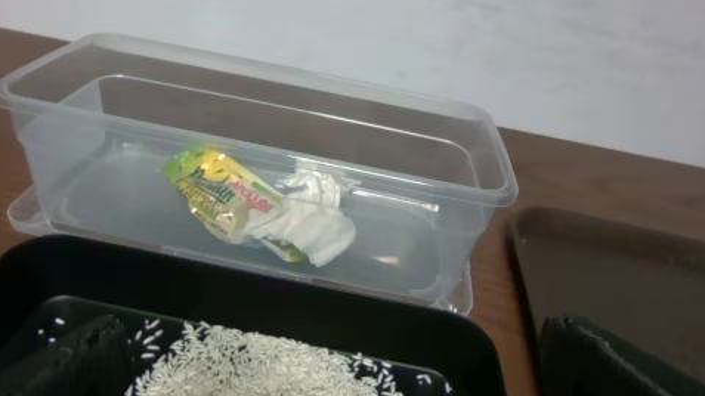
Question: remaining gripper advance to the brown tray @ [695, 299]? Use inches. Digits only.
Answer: 9

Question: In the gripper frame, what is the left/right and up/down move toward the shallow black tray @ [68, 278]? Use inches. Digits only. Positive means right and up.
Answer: (-6, -4)

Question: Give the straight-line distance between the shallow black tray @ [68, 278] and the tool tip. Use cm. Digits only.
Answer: 25

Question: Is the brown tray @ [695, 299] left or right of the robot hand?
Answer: right

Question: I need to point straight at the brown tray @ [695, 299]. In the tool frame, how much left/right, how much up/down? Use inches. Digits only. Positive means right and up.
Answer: (11, -7)

